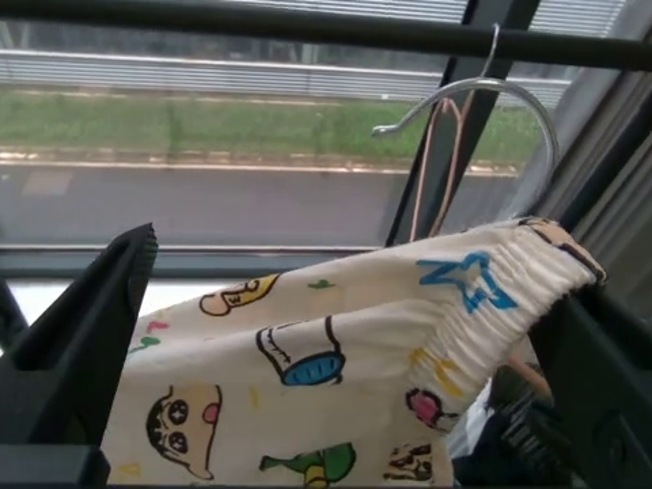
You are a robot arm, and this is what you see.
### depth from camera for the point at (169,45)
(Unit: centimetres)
107.9 centimetres or so.

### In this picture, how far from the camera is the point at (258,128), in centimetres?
Roughly 128.9 centimetres.

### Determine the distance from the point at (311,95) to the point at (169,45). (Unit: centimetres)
About 40.0 centimetres apart.

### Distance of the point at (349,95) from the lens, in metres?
I'd say 1.269 metres.

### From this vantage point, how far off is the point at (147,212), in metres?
The depth is 1.434 metres.

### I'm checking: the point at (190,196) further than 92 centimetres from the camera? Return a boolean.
True

